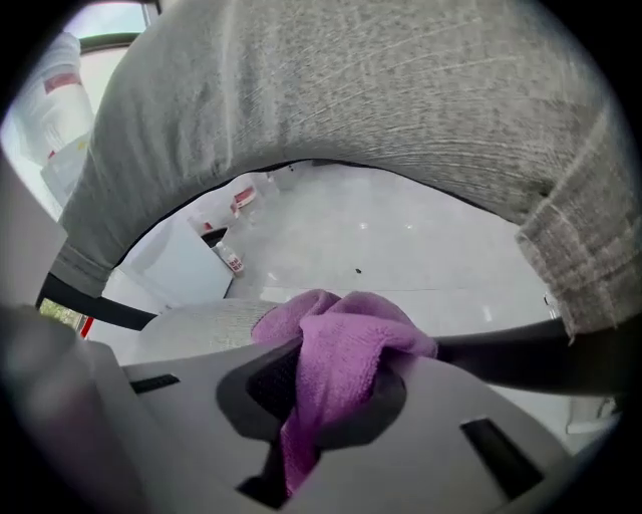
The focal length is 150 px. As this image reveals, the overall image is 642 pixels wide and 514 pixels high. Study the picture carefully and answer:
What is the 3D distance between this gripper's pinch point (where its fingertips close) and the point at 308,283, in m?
0.576

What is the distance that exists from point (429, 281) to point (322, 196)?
96.7cm

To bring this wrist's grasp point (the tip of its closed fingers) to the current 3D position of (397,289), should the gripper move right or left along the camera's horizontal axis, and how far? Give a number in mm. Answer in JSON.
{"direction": "right", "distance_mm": 336}

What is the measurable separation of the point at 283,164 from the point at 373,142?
0.079m

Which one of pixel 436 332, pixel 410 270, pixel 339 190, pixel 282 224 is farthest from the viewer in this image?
pixel 339 190

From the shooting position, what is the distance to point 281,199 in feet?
4.122

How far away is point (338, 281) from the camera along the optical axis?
2.154 ft

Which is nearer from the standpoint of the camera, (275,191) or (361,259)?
(361,259)

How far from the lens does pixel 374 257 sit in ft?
2.289

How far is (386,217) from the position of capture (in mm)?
869

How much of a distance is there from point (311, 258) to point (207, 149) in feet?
2.210

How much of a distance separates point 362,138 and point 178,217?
68.2cm

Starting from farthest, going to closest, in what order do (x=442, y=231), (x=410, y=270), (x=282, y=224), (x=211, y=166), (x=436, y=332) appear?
(x=282, y=224) → (x=442, y=231) → (x=410, y=270) → (x=436, y=332) → (x=211, y=166)

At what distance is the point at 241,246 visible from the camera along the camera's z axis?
0.933 meters

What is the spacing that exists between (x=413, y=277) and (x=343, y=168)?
4.728 feet

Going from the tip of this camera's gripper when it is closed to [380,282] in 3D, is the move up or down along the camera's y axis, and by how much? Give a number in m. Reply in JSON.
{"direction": "down", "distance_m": 0.041}

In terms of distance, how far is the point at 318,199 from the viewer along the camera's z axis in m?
1.145

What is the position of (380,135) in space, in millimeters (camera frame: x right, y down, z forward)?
(32, -64, 61)

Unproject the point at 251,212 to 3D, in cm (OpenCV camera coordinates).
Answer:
(-49.4, -36.0, 105.4)

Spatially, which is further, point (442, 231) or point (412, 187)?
point (412, 187)

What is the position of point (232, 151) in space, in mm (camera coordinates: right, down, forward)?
(-75, -96, 106)

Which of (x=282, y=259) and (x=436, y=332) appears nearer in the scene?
(x=436, y=332)

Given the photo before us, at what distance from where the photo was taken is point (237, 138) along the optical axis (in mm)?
97

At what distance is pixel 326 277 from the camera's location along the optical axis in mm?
683

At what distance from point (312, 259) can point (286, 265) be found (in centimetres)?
13.8

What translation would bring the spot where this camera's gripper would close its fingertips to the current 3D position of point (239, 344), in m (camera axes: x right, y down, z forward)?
(-0.065, 0.025, 0.015)

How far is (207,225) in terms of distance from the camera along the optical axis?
766mm
